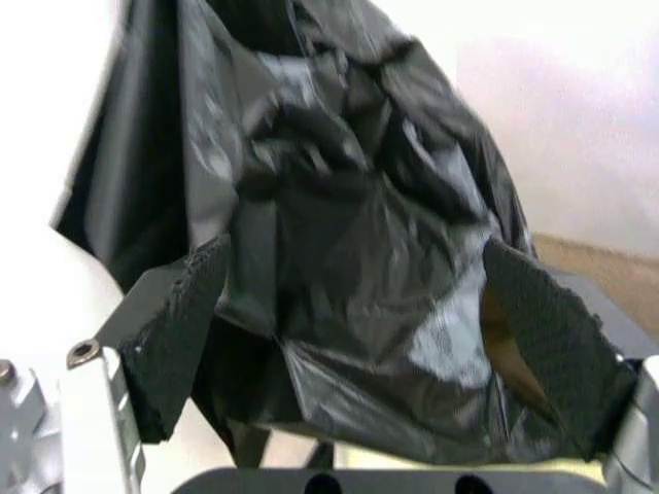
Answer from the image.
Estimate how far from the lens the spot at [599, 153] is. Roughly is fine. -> 23 inches
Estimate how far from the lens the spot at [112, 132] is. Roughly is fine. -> 9 inches
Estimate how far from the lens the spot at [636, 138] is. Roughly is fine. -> 21 inches
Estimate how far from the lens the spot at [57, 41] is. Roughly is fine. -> 8 inches
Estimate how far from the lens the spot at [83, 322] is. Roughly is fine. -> 10 inches
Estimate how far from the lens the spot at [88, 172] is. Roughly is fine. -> 9 inches
